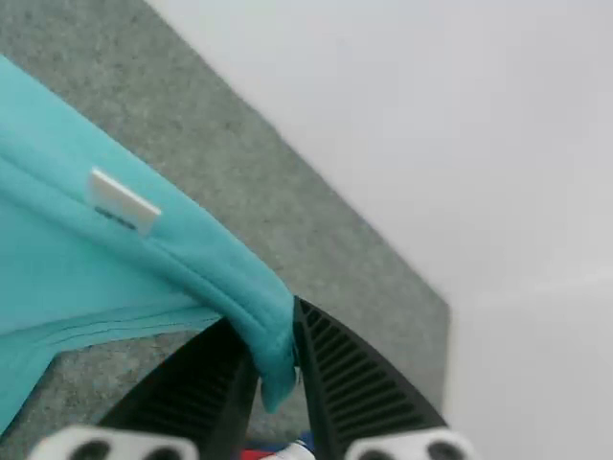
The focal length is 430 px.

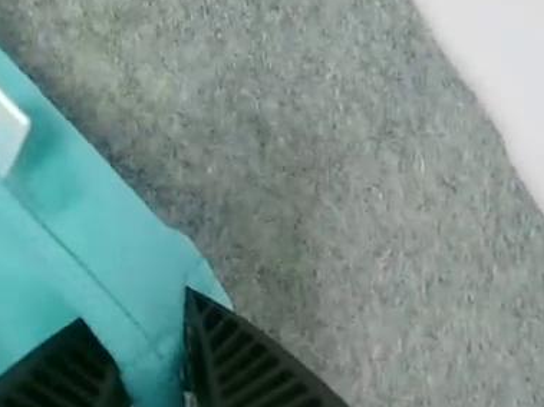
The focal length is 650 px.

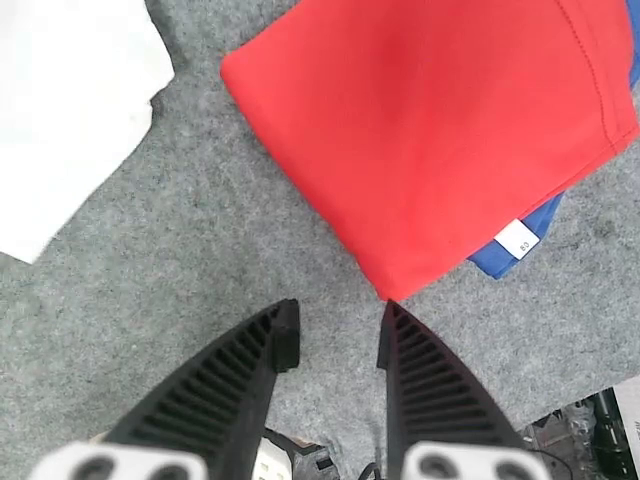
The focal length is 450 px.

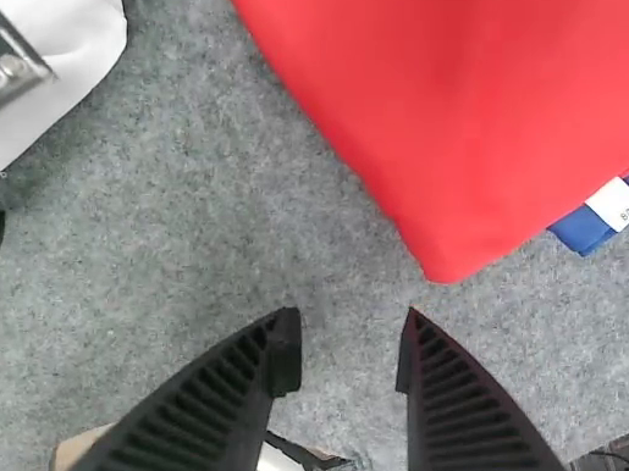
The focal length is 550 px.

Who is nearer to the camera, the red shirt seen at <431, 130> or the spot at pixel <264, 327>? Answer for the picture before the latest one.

The spot at pixel <264, 327>.

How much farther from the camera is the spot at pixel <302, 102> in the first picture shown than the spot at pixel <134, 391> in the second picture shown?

0.356 metres.

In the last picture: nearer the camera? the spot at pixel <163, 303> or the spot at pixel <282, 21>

The spot at pixel <282, 21>.

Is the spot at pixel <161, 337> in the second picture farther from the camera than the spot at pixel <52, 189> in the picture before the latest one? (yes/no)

No.

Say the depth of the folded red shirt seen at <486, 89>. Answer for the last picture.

About 0.189 metres.

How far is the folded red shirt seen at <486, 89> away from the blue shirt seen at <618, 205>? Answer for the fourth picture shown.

About 0.064 metres.

